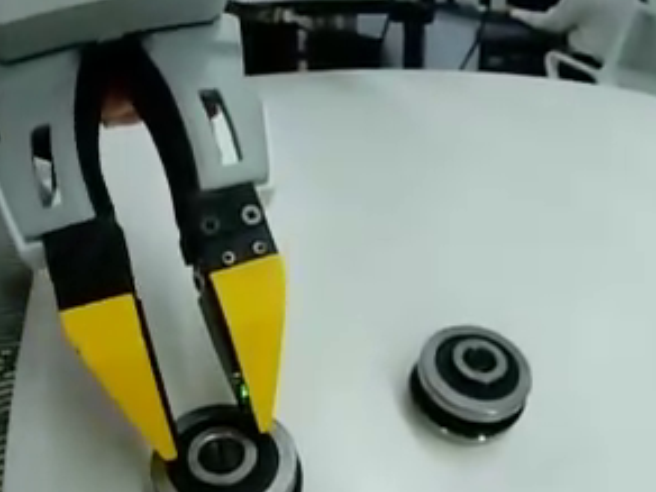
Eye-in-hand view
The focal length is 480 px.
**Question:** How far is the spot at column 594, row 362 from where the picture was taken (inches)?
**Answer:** Approx. 7.3 inches

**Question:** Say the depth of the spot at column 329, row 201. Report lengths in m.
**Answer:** Approx. 0.286 metres

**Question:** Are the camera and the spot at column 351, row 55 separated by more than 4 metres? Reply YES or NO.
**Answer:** NO

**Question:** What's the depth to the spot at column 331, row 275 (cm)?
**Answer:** Approx. 22.5 centimetres

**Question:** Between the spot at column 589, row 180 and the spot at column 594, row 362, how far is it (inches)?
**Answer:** Approx. 8.8 inches

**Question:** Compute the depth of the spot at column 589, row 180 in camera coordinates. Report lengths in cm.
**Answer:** Approx. 35.4 centimetres

